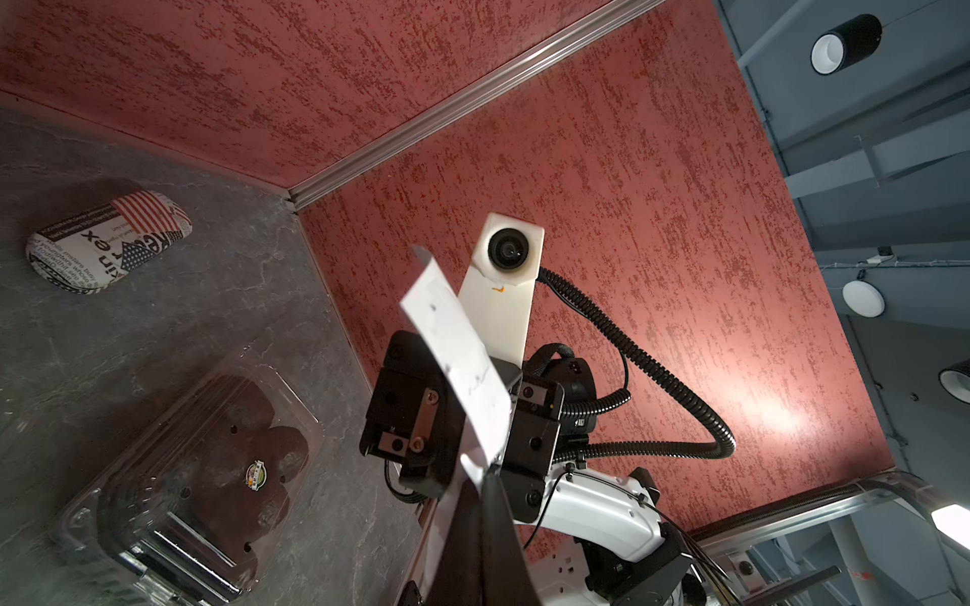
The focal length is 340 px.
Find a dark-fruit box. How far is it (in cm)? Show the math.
Pixel: (210, 472)
Opposite edges: (145, 432), (268, 560)
Size in the image = sqrt((268 - 145)^2 + (560 - 432)^2) = 178 px
Physical size: about 14.6 cm
Distance = focal length * physical size / size in the image = 340 * 14.6 / 178 = 27.9 cm
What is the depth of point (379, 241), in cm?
78.2
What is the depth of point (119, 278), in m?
0.33
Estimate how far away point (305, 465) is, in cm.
39.1
